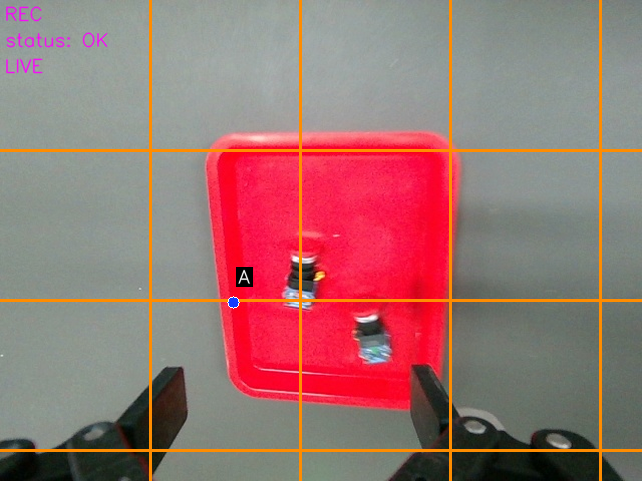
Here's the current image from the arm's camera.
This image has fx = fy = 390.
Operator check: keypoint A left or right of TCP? left
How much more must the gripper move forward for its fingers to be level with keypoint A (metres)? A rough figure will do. 0.31
